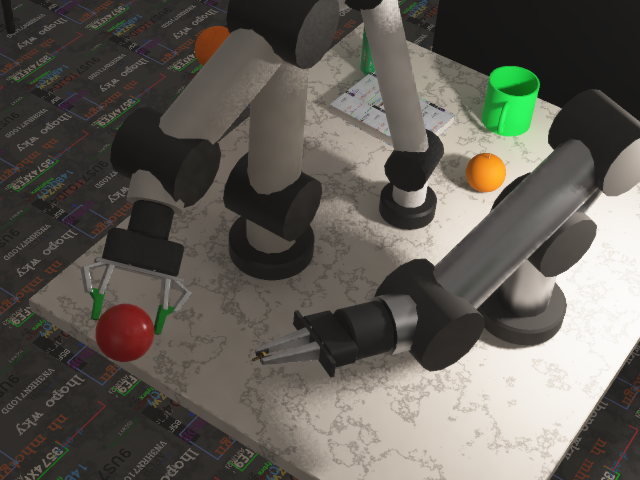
In terms of distance from the camera, does the mug at pixel <510, 108> exceed the point at <239, 189>? Answer: yes
From the point at <47, 348>, how far is the mug at pixel <510, 108>? Use m. Answer: The estimated distance from the mug at pixel <510, 108> to the point at <47, 348> is 1.32 m.
Which is farther away in this picture, the point at <230, 84> or the point at <47, 348>? Answer: Between the point at <230, 84> and the point at <47, 348>, the greater distance from the camera belongs to the point at <47, 348>.
For my depth test, please say which of the point at <115, 94> and the point at <379, 100> is the farther object. Answer: Between the point at <379, 100> and the point at <115, 94>, the one that lies farther from the camera is the point at <115, 94>.
What is the depth value of the point at <479, 355>? Use m. Answer: The camera depth at the point at <479, 355> is 1.69 m.
how far is the point at <115, 94> from the point at <178, 340> in real life
Use m. Answer: The actual distance between the point at <178, 340> and the point at <115, 94> is close to 1.87 m.
So how far away from us is the point at <178, 340> in this picture? Use m. Answer: From where the picture was taken, the point at <178, 340> is about 1.68 m away.
Roughly how far is the point at <239, 189> from the point at <479, 355> in the actual scene? Use m. Answer: The real-world distance between the point at <239, 189> and the point at <479, 355> is approximately 0.43 m.
